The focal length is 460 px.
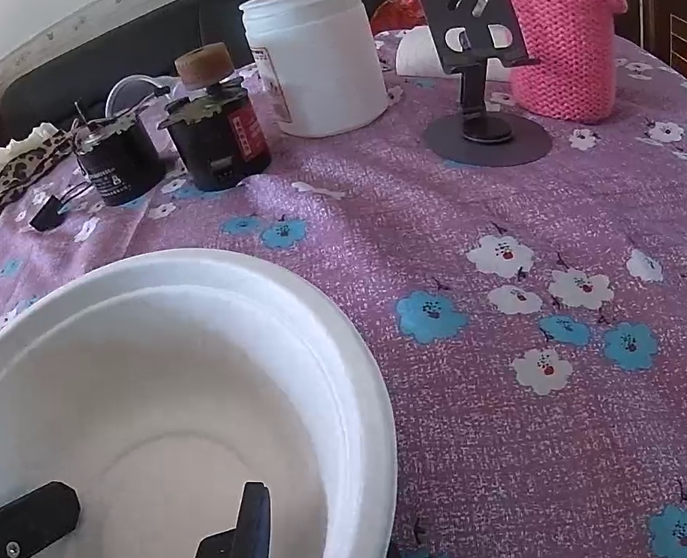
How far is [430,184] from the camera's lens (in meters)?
0.248

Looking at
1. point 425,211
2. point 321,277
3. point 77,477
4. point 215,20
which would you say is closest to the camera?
point 77,477

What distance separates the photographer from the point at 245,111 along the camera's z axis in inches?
11.11

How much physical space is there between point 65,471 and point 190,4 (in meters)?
1.460

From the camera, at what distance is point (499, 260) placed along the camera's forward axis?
19.7 cm

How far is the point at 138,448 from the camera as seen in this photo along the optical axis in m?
0.145

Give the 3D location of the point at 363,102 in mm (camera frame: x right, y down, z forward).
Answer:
(17, -127, 315)

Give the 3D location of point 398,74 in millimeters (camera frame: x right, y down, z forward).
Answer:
(54, -192, 399)

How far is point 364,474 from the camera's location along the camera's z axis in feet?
0.265

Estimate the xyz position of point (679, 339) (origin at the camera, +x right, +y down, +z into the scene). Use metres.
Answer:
(0.136, 0.016, 0.149)

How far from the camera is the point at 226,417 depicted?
0.142 metres

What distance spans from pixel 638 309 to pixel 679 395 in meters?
0.042

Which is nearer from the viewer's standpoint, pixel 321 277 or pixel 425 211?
pixel 321 277

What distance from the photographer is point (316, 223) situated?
235mm

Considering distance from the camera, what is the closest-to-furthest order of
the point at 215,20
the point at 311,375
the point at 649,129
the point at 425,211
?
the point at 311,375 < the point at 425,211 < the point at 649,129 < the point at 215,20

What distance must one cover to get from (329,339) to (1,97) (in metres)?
2.016

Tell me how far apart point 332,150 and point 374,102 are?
5.7cm

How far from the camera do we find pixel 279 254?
22.5cm

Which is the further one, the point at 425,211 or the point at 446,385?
the point at 425,211

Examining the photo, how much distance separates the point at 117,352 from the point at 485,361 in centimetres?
13.1

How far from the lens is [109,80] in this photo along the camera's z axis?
1.243 meters

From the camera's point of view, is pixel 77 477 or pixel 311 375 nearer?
pixel 311 375

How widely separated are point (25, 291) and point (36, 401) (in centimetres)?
17.9
